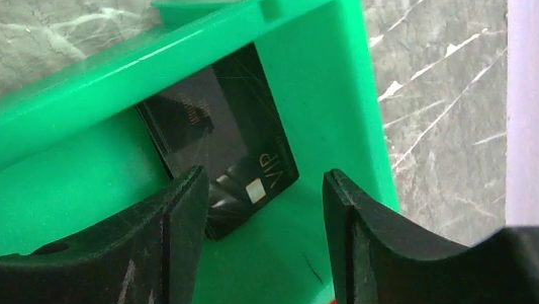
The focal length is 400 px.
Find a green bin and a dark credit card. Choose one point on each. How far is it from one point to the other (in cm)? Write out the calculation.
Green bin: at (324, 38), depth: about 13.5 cm
Dark credit card: at (217, 130), depth: about 17.6 cm
Gap in the image plane: about 5.3 cm
Depth gap = 17.6 - 13.5 = 4.1 cm
Distance = sqrt(gap in the image plane^2 + depth gap^2) = sqrt(5.3^2 + 4.1^2) = 6.7 cm
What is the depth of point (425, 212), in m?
0.345
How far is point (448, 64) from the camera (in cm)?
31.5
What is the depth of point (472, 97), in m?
0.351
